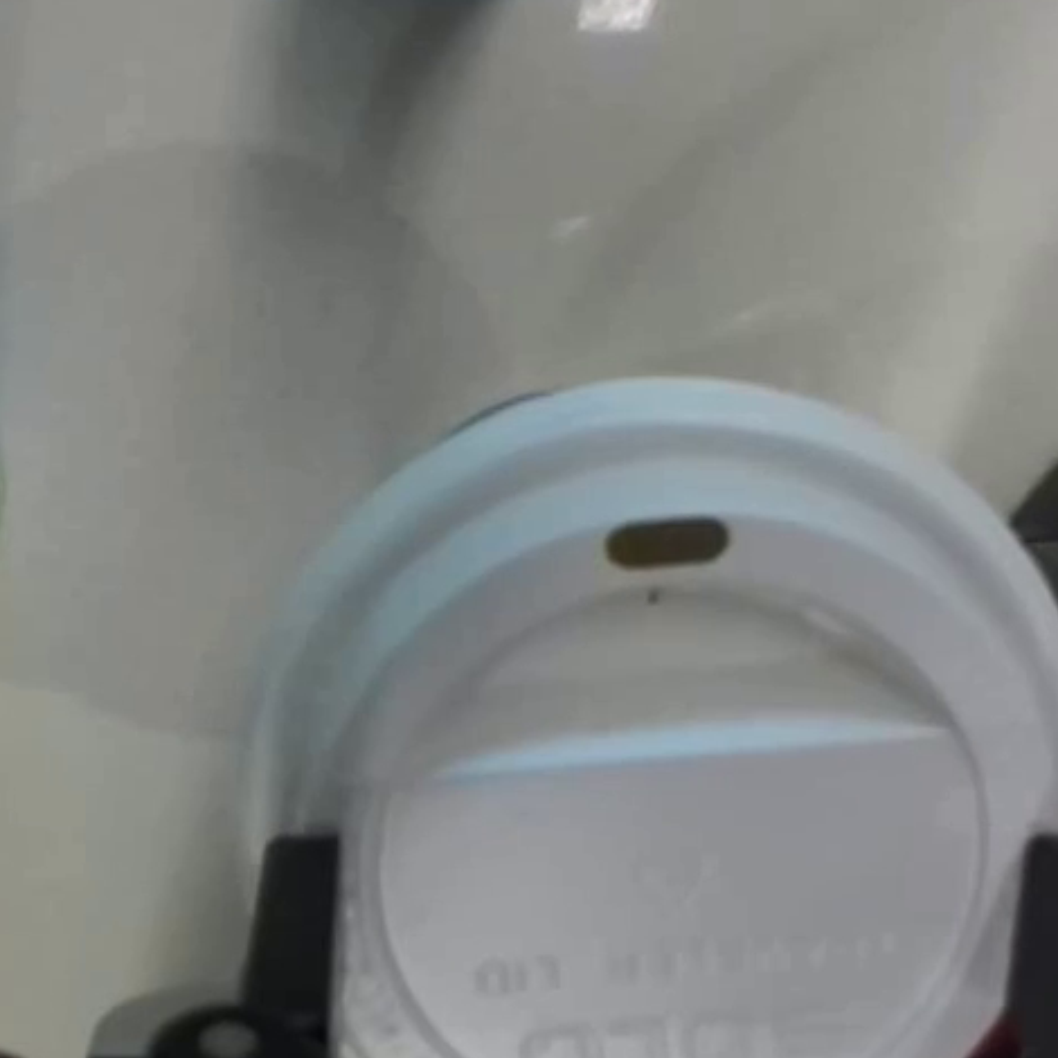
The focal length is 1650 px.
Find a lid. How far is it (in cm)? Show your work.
Pixel: (669, 714)
Endpoints: (281, 622), (1010, 933)
Size in the image = sqrt((1010 - 281)**2 + (933 - 622)**2) = 793 px
Actual size ~ 8.0 cm
Depth = focal length * actual size / size in the image = 1650 * 8.0 / 793 = 16.6 cm
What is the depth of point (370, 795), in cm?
16.2
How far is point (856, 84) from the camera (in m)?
0.256
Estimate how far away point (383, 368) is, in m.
0.271
